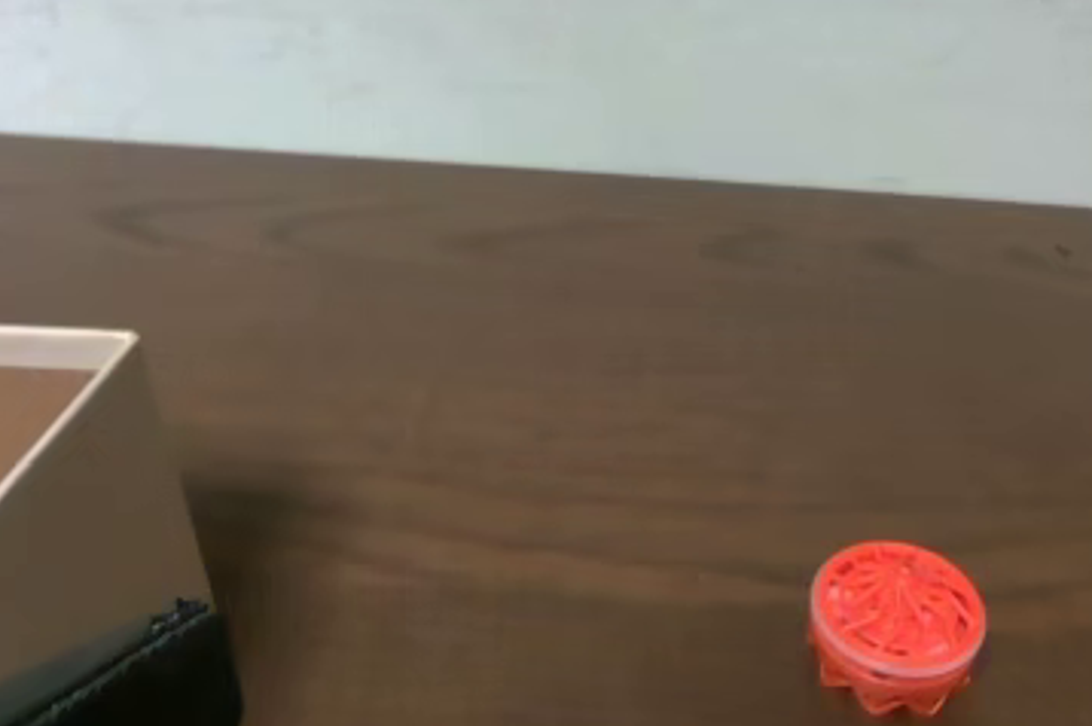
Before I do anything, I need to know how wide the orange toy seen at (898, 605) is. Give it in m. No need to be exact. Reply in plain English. The real-world width of the orange toy seen at (898, 605) is close to 0.05 metres.
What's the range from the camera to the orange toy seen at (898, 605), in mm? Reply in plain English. The orange toy seen at (898, 605) sits 295 millimetres from the camera.
